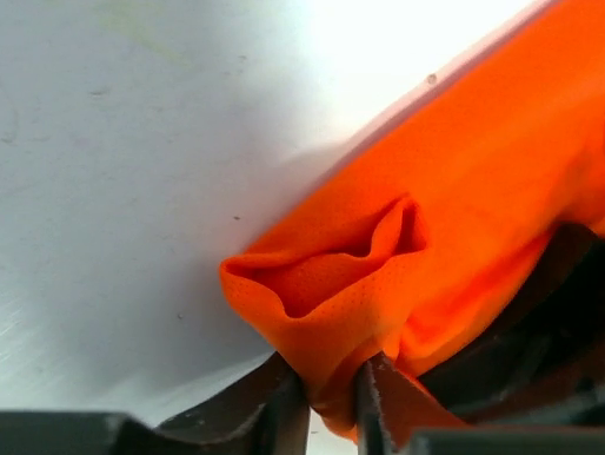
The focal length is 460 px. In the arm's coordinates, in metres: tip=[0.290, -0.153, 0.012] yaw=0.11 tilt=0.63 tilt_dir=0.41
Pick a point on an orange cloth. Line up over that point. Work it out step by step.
Orange cloth: pixel (331, 294)
Going straight down, the gripper lands at: (323, 327)
Gap right in the picture ≈ -0.007 m
Gap up in the picture ≈ 0.031 m
Picture right, in the arm's axes = (cos(yaw), sin(yaw)) = (cos(0.11), sin(0.11)) = (0.994, 0.110)
Picture up, in the arm's axes = (-sin(yaw), cos(yaw)) = (-0.110, 0.994)
Move = gap right × picture right + gap up × picture up = -0.007 × (0.994, 0.110) + 0.031 × (-0.110, 0.994) = (-0.010, 0.030) m
Target = tip + move = (0.290, -0.153) + (-0.010, 0.030) = (0.280, -0.123) m
Length of the move = √((-0.010)² + 0.030²) = 0.032 m
Lined up before the move (within 0.02 m)? 0.032 ≥ 0.02, so no
